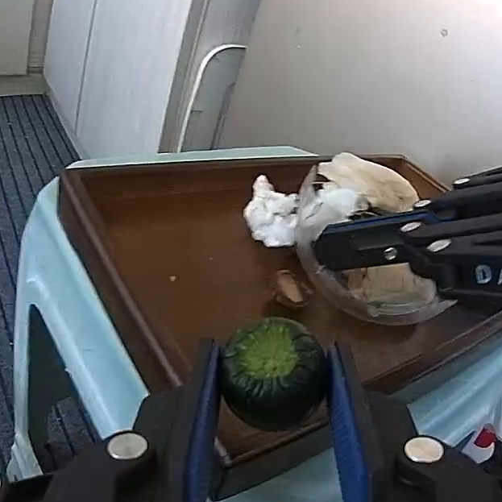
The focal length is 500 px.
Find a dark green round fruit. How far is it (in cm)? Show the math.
Pixel: (270, 362)
Edge pixels: (273, 317), (273, 430)
Size in the image = 430 - 317 = 113 px
Physical size ~ 2.7 cm
Distance = focal length * physical size / size in the image = 500 * 2.7 / 113 = 11.9 cm
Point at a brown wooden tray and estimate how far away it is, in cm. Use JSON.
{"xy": [176, 267], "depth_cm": 22.8}
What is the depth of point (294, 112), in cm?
57.7
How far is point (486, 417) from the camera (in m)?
0.30
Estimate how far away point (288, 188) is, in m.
0.33
